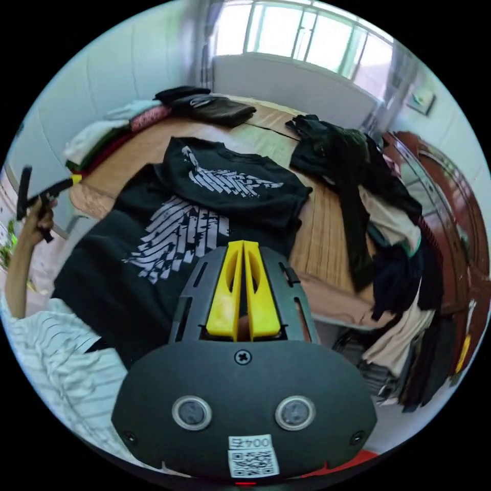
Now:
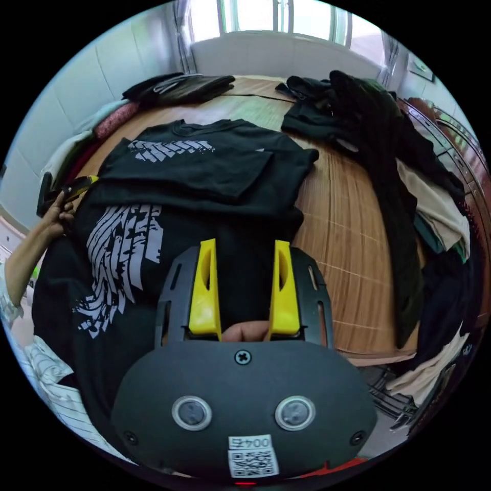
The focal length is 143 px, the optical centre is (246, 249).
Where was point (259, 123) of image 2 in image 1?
[276, 158]
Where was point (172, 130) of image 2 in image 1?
[218, 151]
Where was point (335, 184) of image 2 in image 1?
[318, 204]
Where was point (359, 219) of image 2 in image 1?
[329, 223]
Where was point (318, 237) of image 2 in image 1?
[307, 229]
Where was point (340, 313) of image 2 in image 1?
[319, 264]
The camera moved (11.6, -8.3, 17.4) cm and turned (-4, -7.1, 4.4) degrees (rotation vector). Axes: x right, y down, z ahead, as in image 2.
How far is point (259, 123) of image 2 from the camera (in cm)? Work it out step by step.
Match in image 1: (276, 158)
Lens distortion: too large to triangulate
Depth by eye ~ 29.5 cm
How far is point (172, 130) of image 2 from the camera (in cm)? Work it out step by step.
Match in image 1: (218, 151)
Lens distortion: too large to triangulate
Depth by eye ~ 28.9 cm
